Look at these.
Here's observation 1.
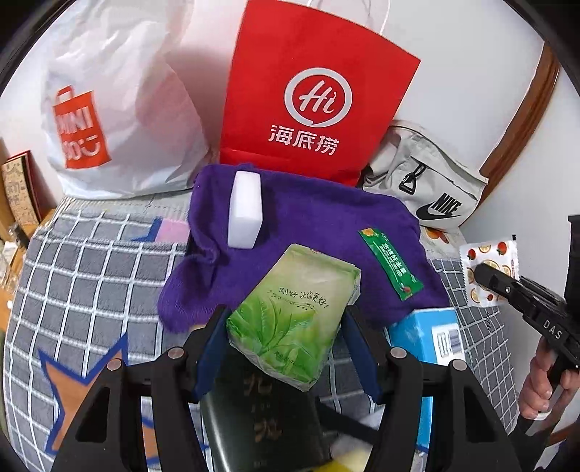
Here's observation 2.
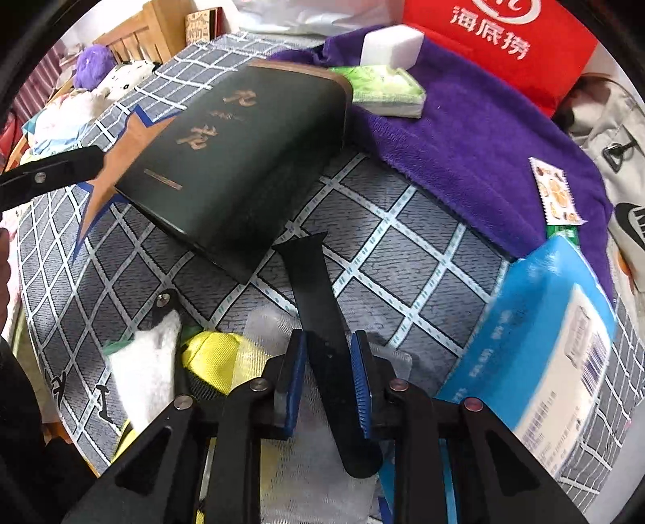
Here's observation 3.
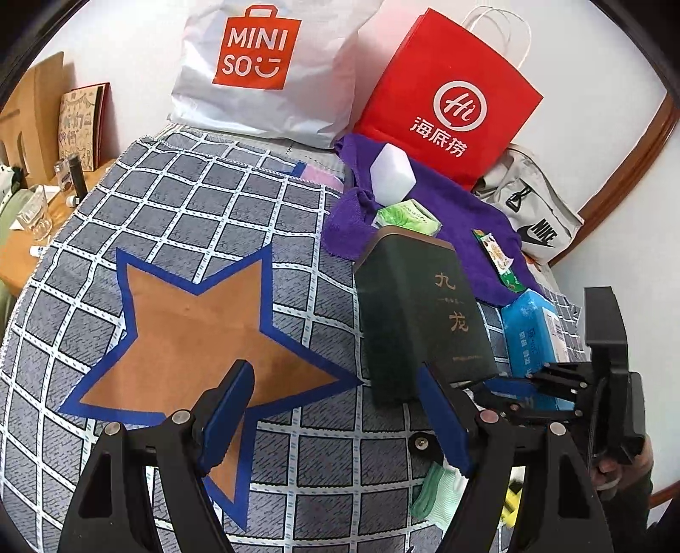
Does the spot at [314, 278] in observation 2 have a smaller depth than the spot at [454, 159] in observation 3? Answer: Yes
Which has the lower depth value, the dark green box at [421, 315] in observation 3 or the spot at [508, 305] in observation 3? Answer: The dark green box at [421, 315] in observation 3
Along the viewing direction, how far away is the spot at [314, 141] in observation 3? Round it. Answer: 30 centimeters
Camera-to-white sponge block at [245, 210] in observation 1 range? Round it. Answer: 22 centimeters
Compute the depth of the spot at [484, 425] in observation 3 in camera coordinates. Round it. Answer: 7 centimeters
